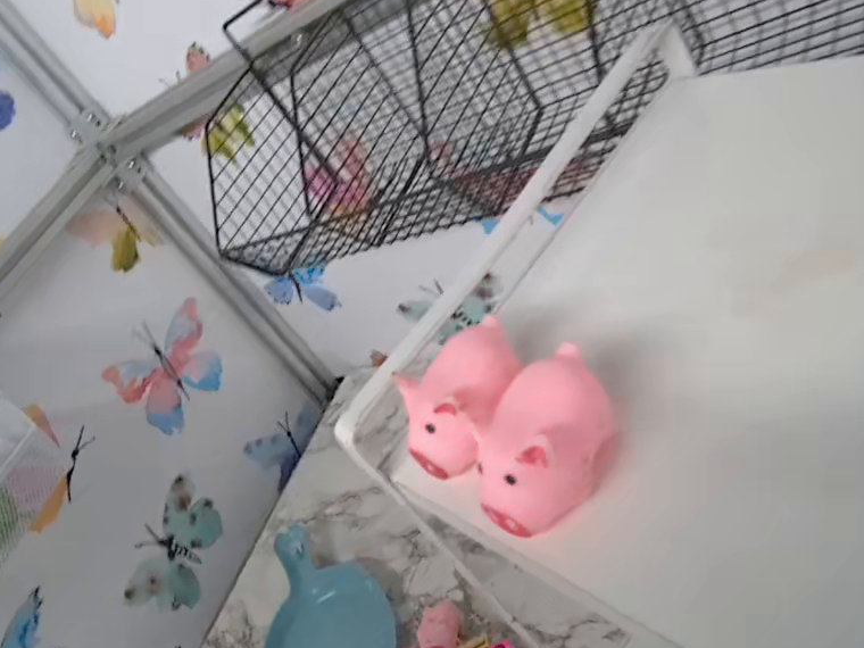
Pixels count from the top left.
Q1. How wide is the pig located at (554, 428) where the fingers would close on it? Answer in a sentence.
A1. My estimate is 0.042 meters.

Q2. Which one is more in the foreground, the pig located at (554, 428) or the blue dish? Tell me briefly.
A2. Looks like the pig.

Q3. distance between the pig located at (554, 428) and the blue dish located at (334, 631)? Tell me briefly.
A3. Around 0.557 meters.

